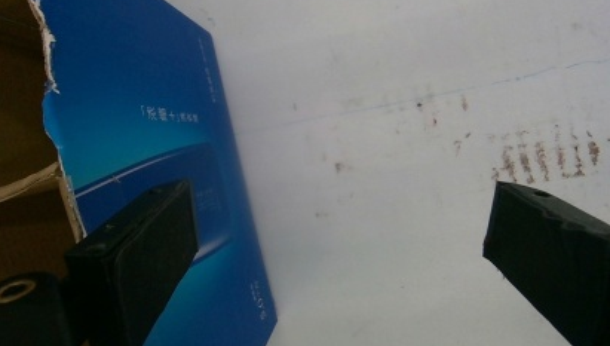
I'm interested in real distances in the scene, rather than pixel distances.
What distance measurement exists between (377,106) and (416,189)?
0.231 feet

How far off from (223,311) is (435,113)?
7.82 inches

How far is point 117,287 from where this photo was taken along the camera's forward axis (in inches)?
2.35

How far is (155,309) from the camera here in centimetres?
7.3

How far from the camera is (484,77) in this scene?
0.229 meters

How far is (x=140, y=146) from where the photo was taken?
0.145 m

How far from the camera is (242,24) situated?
0.249 meters

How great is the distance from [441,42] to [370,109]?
0.226ft

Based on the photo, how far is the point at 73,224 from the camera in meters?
0.106

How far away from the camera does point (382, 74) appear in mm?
239

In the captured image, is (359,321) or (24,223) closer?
(24,223)

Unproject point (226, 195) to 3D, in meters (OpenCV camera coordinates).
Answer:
(-0.055, 0.016, 0.225)

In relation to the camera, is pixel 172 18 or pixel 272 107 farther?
pixel 272 107

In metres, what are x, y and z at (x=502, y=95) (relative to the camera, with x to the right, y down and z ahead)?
(0.142, -0.056, 0.229)

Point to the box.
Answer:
(171,177)

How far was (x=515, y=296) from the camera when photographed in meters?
0.247

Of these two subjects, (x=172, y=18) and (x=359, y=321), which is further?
(x=359, y=321)

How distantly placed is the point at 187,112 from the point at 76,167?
3.60 inches
